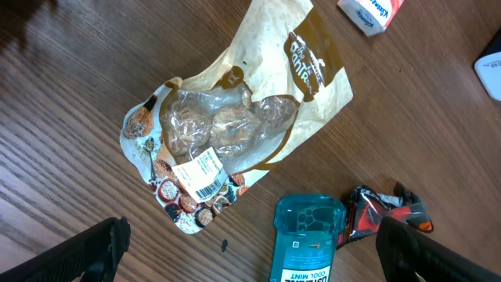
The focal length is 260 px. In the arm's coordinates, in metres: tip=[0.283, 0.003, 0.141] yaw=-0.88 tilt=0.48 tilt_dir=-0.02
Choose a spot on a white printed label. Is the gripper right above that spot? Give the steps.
White printed label: pixel (200, 173)
Where the gripper would land: (201, 167)
Gap right in the picture ≈ -0.001 m
Gap up in the picture ≈ -0.006 m
Picture right, in the arm's axes = (cos(yaw), sin(yaw)) = (cos(-0.88), sin(-0.88)) = (0.637, -0.771)
Picture up, in the arm's axes = (-sin(yaw), cos(yaw)) = (0.771, 0.637)
Move = gap right · picture right + gap up · picture up = -0.001 · (0.637, -0.771) + (-0.006) · (0.771, 0.637) = (-0.005, -0.003) m
Goal = tip + move = (0.283, 0.003) + (-0.005, -0.003) = (0.278, 0.000) m
Distance to move = √((-0.005)² + (-0.003)²) = 0.006 m
Lined up (within 0.02 m)? 0.006 < 0.02, so yes
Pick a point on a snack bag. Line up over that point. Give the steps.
Snack bag: pixel (223, 121)
Where the gripper would land: (201, 167)
Gap right in the picture ≈ 0.018 m
Gap up in the picture ≈ 0.039 m
Picture right, in the arm's axes = (cos(yaw), sin(yaw)) = (cos(-0.88), sin(-0.88)) = (0.637, -0.771)
Picture up, in the arm's axes = (-sin(yaw), cos(yaw)) = (0.771, 0.637)
Move = gap right · picture right + gap up · picture up = 0.018 · (0.637, -0.771) + 0.039 · (0.771, 0.637) = (0.042, 0.011) m
Goal = tip + move = (0.283, 0.003) + (0.042, 0.011) = (0.325, 0.014) m
Distance to move = √(0.042² + 0.011²) = 0.043 m
Lined up before the move (within 0.02 m)? 0.043 ≥ 0.02, so no
